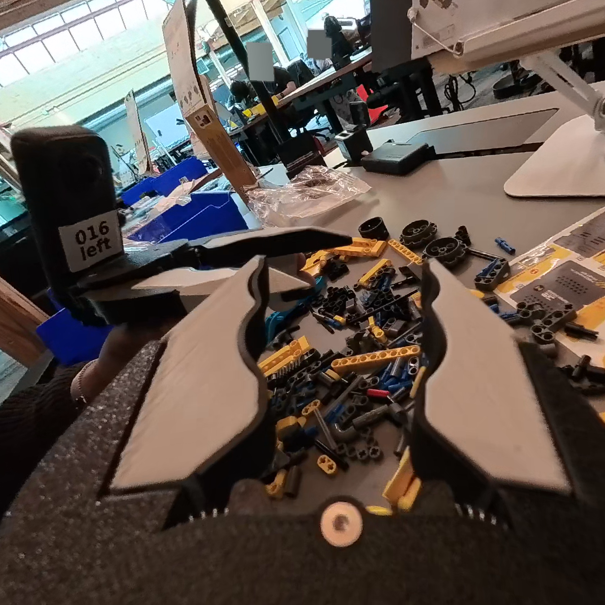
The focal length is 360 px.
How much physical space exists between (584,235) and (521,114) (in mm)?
328

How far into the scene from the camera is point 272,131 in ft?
14.438

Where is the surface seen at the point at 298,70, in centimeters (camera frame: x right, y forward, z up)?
(-0.2, 427.2, 278.4)

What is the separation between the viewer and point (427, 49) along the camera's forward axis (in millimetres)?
327

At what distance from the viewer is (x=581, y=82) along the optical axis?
0.302 metres

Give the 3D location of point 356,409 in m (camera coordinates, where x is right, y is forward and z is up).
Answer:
(0.038, 0.235, -0.069)

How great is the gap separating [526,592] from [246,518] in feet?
0.125

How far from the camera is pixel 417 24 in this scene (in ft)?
1.004

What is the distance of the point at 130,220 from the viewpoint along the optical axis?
1.907 m

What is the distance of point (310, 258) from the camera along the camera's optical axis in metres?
0.447

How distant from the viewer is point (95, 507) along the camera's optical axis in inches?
2.51

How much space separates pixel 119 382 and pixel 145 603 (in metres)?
0.048

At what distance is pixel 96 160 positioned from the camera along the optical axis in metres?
0.232

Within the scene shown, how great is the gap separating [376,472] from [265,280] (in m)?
0.140

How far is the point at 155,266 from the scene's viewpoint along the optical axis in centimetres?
23.1

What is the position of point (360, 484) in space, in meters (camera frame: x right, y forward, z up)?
(0.035, 0.204, -0.102)
